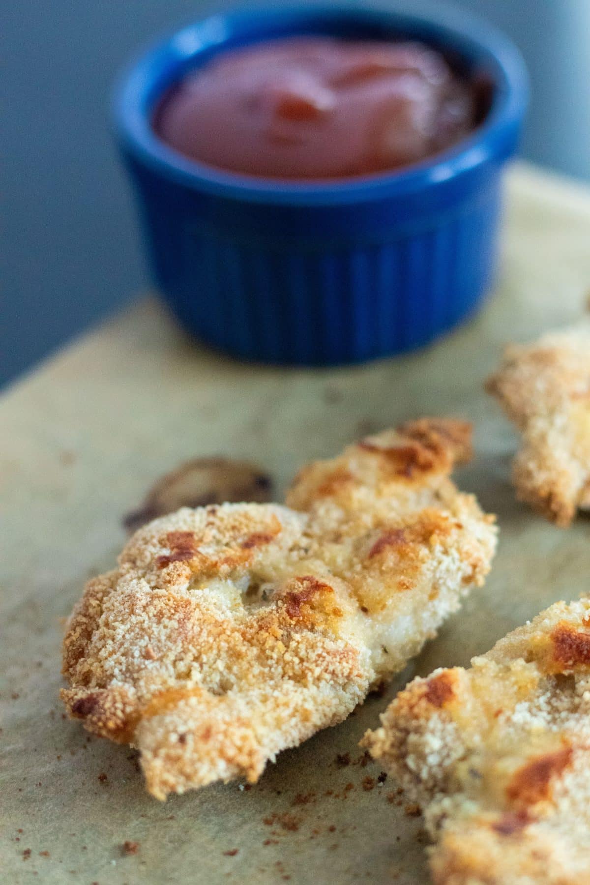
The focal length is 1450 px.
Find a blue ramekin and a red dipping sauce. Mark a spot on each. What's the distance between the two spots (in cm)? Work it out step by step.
Blue ramekin: pixel (320, 230), depth ≈ 25.3 cm
Red dipping sauce: pixel (318, 109), depth ≈ 26.0 cm
Gap in the image plane ≈ 2.3 cm
Depth gap = 26.0 - 25.3 = 0.7 cm
Straight-line distance = √(gap in the image plane² + depth gap²) = √(2.3² + 0.7²) = 2.4 cm
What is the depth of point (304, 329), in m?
0.27
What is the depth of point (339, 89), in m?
0.27
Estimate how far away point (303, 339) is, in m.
0.27
